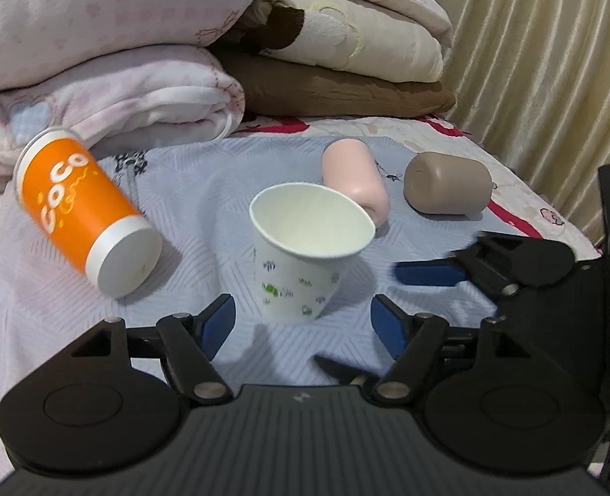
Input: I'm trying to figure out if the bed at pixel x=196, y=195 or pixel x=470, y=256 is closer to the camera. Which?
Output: Pixel x=470, y=256, by the look of it.
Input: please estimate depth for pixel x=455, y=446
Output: It's about 4.3 centimeters away.
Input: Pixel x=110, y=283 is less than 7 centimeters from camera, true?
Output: No
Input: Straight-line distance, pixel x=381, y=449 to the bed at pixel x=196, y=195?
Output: It comes to 28.9 centimeters.
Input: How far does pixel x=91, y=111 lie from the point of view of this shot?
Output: About 25.0 centimeters from the camera.
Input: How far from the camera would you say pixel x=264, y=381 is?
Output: Roughly 18.1 centimeters from the viewpoint.
